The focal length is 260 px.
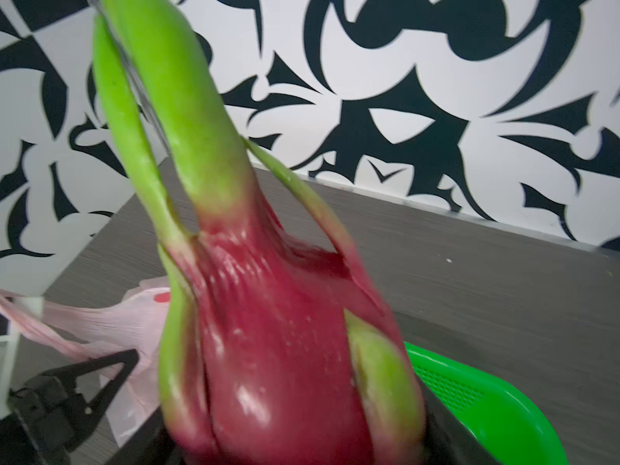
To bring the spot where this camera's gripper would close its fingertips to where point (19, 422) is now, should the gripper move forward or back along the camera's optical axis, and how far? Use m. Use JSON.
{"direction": "forward", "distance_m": 0.109}

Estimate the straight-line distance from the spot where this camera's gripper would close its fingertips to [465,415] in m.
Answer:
0.38

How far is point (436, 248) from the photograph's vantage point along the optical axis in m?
0.52

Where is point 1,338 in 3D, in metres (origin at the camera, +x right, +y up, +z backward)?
(-0.256, -0.082, -0.210)

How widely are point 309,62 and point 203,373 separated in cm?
54.4

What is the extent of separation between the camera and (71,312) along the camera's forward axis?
280 millimetres

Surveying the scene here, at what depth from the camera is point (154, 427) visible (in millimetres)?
66

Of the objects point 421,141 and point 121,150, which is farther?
point 421,141

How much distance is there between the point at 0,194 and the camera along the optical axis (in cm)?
44.0

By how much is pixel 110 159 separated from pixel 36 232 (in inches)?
7.77

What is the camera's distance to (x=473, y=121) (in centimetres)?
46.9

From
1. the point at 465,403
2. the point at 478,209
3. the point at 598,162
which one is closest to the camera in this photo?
the point at 465,403

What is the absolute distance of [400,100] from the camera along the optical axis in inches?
19.23

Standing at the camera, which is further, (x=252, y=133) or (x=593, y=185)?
(x=252, y=133)

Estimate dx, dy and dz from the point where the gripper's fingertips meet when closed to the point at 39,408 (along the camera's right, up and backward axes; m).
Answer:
(-0.217, -0.081, -0.110)

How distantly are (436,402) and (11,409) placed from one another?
31.8cm

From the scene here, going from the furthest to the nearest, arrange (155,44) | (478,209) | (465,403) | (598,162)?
(478,209)
(598,162)
(465,403)
(155,44)

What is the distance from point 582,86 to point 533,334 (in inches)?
13.99

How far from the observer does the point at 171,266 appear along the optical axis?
6.6 centimetres

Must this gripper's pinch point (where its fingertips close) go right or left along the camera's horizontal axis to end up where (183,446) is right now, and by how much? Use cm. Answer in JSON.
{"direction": "left", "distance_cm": 2.8}

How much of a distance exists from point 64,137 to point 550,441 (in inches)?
33.65

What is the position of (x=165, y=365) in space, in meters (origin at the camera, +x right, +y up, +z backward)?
(-0.034, -0.029, -0.060)

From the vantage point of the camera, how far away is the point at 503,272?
1.580 feet

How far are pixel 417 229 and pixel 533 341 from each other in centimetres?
24.7

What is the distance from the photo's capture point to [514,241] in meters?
0.52

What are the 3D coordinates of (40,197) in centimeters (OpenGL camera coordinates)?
(-51.7, 6.2, -49.0)

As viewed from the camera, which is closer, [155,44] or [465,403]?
[155,44]
